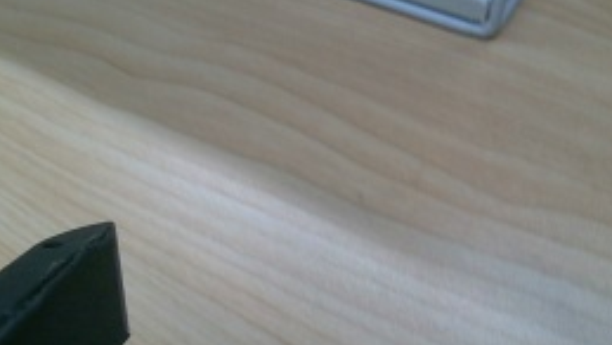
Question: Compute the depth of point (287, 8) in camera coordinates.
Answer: It's roughly 20.7 cm from the lens.

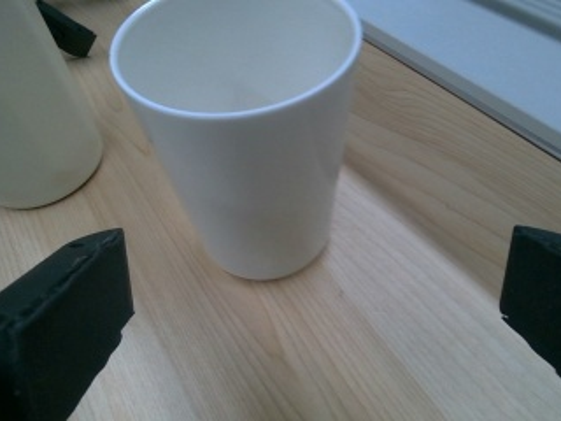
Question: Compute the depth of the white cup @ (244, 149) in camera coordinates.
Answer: It's roughly 10.2 cm from the lens.

